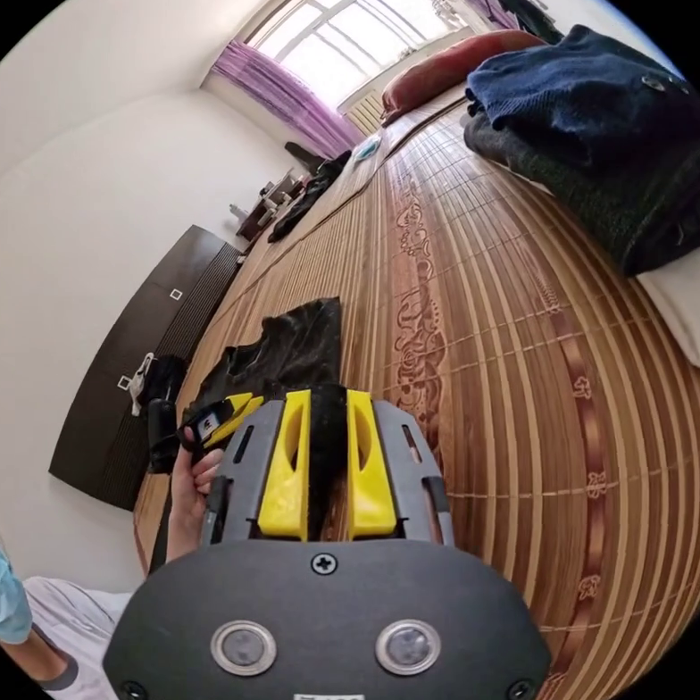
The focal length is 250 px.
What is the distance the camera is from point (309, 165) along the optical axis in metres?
3.358

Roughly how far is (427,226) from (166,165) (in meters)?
3.108

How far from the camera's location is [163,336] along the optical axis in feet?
4.976

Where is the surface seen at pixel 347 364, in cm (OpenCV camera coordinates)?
(-0.3, 1.6, 28.3)

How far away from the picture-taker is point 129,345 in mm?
1323

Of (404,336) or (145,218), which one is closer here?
(404,336)

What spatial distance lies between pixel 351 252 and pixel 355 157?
0.752 metres

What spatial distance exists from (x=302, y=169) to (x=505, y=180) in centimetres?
424.4

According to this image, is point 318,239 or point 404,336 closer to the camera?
point 404,336

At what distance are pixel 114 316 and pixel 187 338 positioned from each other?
0.605m

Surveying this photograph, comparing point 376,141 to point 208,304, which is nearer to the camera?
point 376,141

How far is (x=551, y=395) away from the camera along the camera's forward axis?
0.110m

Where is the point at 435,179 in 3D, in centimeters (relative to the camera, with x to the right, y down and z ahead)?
(12.4, -24.1, 30.3)

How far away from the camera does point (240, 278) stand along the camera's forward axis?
1.436 metres

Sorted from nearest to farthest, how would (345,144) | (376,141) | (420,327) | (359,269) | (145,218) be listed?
(420,327)
(359,269)
(376,141)
(145,218)
(345,144)

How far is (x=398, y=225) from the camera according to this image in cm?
31.8

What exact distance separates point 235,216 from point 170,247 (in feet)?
2.858

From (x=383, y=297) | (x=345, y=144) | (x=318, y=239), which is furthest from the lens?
(x=345, y=144)

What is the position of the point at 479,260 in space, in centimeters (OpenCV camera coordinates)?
(11.0, -7.6, 19.1)

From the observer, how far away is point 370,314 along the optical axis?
0.930 ft

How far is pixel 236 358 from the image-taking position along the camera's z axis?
0.563 meters

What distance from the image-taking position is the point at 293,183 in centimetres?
243.5

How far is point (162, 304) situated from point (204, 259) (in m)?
0.589
